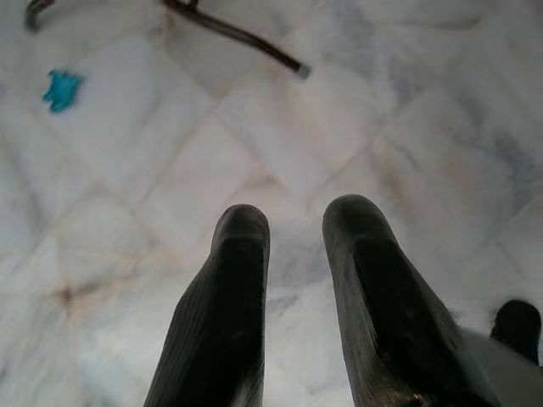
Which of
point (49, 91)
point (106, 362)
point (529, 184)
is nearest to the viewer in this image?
point (529, 184)

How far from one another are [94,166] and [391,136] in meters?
0.624

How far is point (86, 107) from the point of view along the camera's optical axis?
0.783m

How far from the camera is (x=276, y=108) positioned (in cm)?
68.2

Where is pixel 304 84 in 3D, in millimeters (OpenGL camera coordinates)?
(58, 237, -679)

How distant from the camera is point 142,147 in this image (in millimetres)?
728

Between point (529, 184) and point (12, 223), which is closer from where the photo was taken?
point (529, 184)

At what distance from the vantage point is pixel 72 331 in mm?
710

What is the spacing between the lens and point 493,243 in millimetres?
616

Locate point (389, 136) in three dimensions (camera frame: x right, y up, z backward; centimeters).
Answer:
(21.9, 13.0, -65.4)

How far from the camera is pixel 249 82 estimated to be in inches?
27.38

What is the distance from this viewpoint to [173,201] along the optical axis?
69.8 cm

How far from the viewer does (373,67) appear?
0.669m

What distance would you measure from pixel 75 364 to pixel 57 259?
0.723 feet

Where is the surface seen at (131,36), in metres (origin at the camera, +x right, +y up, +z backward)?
(-0.331, 0.390, -0.795)

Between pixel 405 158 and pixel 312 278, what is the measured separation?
0.286m

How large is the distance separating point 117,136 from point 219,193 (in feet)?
0.896

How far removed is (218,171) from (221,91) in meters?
0.166

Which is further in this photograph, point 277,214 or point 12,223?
point 12,223

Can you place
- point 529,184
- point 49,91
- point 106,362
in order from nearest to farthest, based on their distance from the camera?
1. point 529,184
2. point 106,362
3. point 49,91

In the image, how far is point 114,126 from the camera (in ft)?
2.484

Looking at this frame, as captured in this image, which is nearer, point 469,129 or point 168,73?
point 469,129

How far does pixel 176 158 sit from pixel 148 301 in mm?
295
